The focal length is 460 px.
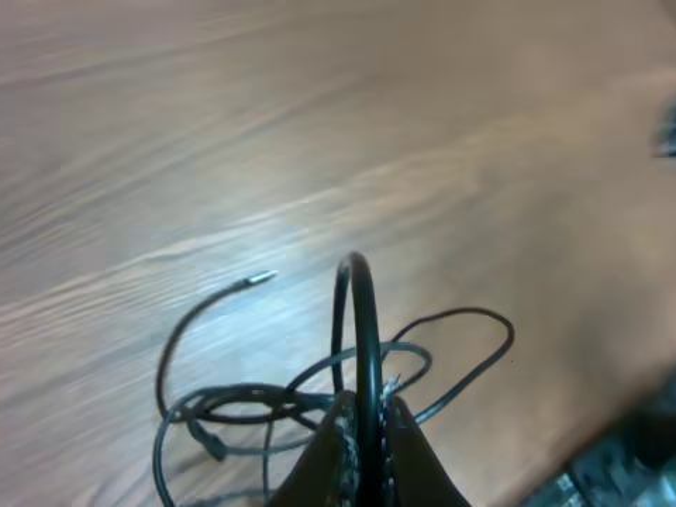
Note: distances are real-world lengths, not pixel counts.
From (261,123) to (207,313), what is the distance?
214mm

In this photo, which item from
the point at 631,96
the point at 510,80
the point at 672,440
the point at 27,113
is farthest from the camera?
the point at 631,96

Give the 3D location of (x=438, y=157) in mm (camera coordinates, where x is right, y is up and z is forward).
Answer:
(122, 116, 543)

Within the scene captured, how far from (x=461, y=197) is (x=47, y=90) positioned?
443mm

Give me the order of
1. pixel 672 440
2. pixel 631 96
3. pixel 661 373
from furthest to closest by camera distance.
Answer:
pixel 631 96
pixel 661 373
pixel 672 440

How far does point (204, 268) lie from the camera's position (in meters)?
0.444

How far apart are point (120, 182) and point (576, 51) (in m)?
0.651

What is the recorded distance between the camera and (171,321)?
1.387 feet

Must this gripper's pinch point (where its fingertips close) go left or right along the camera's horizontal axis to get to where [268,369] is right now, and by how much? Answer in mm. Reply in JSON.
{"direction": "left", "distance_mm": 70}

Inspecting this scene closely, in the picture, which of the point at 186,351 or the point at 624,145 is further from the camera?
the point at 624,145

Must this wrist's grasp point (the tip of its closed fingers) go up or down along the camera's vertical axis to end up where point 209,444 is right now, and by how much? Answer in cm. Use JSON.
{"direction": "down", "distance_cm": 12.8}

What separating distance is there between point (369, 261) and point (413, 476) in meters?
0.422

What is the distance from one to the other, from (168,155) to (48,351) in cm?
20.7

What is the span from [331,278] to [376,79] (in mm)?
263

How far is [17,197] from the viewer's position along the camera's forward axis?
16.96 inches

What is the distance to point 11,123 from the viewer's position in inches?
17.79

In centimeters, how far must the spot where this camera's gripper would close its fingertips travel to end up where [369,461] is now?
1.3

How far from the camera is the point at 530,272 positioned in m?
0.518

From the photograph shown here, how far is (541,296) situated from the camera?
0.512 m

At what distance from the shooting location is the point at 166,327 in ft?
1.379

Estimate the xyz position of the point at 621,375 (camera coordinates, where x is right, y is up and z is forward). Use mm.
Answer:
(329, -141, 501)

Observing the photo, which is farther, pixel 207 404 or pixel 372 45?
pixel 372 45

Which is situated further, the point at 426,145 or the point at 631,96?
the point at 631,96

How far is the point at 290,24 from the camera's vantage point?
22.05 inches

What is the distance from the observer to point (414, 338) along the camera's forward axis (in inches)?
18.26

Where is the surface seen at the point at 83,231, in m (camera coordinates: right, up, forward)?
(-0.228, 0.020, 0.432)

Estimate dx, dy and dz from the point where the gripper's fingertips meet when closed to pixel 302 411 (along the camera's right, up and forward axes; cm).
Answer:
(-3.9, -11.0, 32.5)
